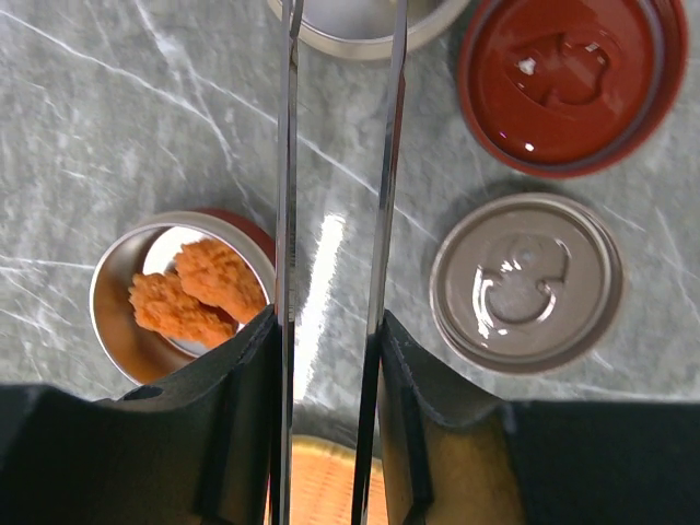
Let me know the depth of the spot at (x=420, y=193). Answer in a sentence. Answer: It's 26.9 cm away.
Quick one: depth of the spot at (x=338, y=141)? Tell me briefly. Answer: Somewhere near 26.6 cm.
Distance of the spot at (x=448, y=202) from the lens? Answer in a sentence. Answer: It's roughly 26.8 cm from the lens.
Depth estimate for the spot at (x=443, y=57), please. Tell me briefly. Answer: Close to 24.8 cm.
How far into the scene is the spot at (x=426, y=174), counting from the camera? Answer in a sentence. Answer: I'd say 26.6 cm.
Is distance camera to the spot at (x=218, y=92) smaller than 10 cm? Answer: No
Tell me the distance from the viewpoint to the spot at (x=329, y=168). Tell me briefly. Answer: About 27.0 cm from the camera.
